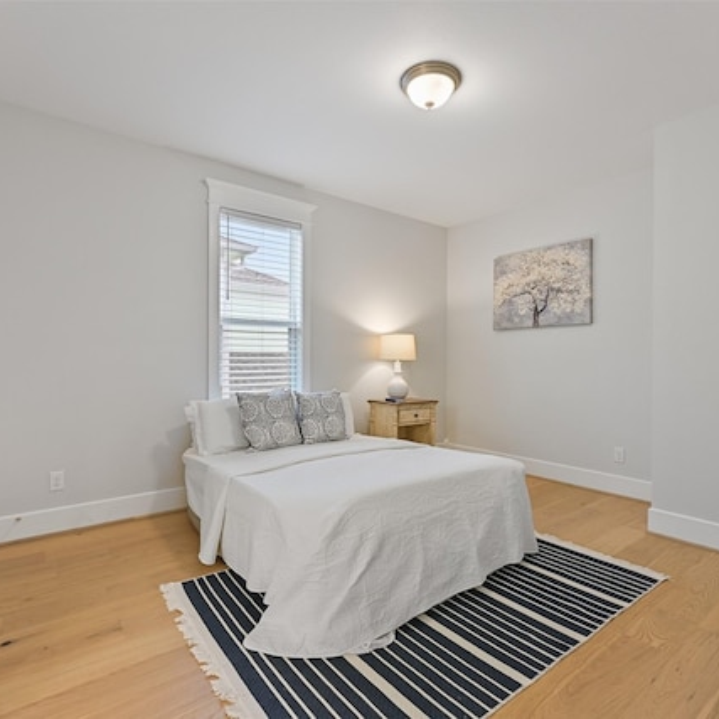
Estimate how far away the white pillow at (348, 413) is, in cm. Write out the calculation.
Opposite edges: (345, 392), (352, 437)
True size ≈ 33.2 cm
Size in the image = √((352 - 345)² + (437 - 392)²) = 46 px
Focal length ≈ 460 px
Distance = focal length × true size / size in the image = 460 × 33.2 / 46 = 332.0 cm
